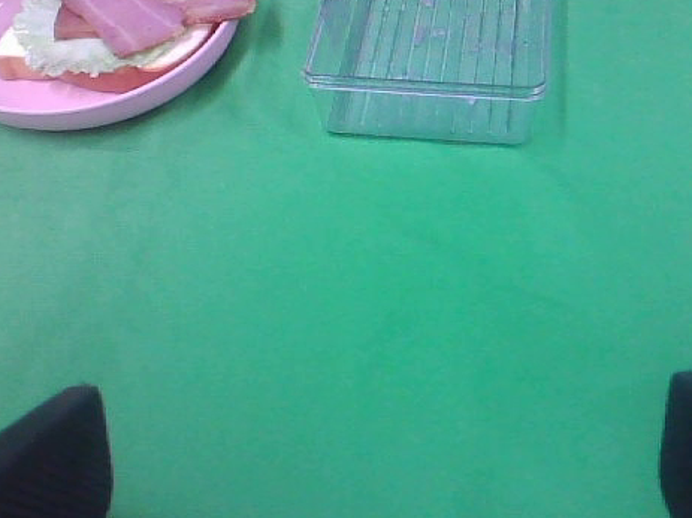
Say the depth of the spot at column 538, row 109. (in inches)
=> approximately 16.6 inches
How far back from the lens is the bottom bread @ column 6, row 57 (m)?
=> approximately 0.456 meters
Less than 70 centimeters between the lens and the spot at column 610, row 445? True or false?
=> true
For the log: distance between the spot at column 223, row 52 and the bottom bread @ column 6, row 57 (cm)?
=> approximately 12.6 centimeters
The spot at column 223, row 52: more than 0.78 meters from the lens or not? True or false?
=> false
